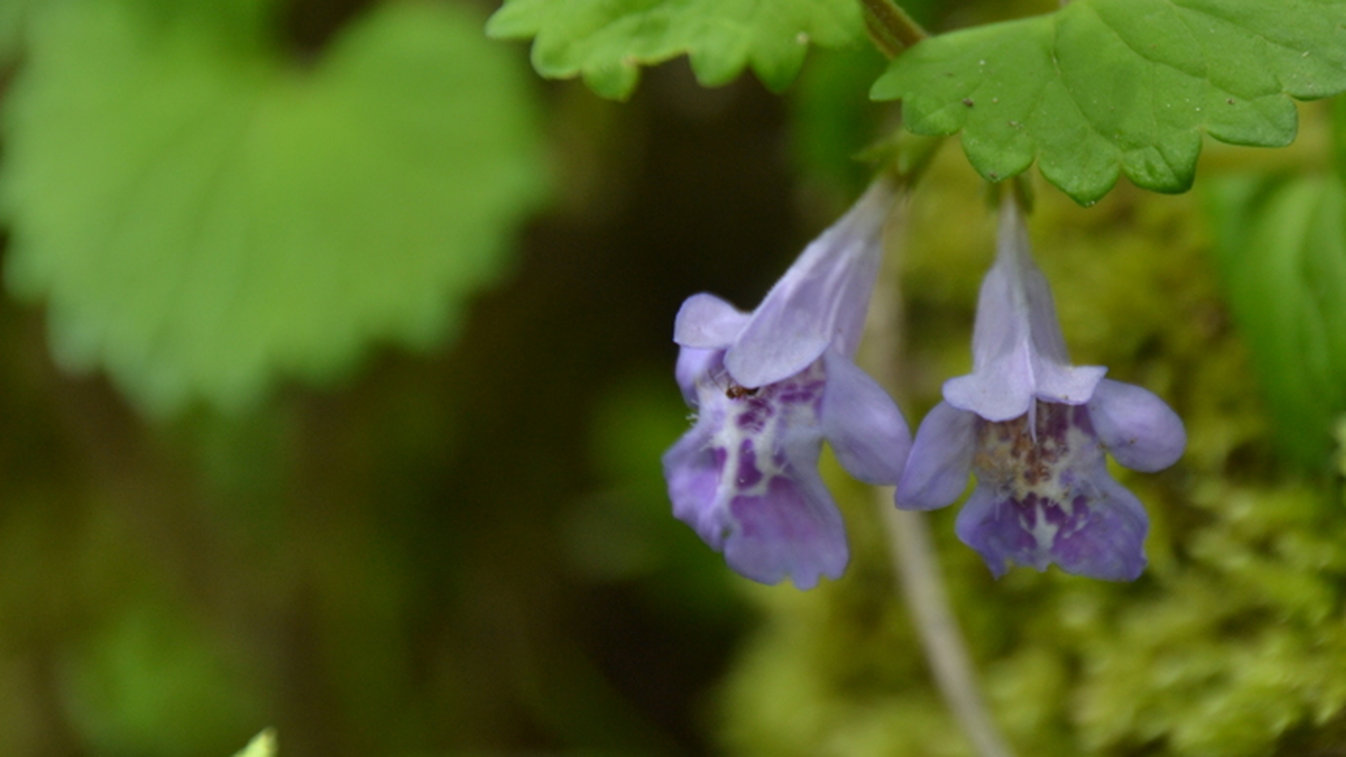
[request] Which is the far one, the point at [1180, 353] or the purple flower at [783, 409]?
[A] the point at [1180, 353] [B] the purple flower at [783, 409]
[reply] [A]
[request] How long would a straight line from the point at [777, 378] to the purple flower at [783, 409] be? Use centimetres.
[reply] 0.2 centimetres.
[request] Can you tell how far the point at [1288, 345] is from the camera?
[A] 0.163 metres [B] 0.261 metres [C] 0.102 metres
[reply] [C]
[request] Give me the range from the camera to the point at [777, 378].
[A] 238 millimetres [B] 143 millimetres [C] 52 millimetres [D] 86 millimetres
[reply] [D]
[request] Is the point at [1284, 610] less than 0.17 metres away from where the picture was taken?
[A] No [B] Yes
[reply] [B]
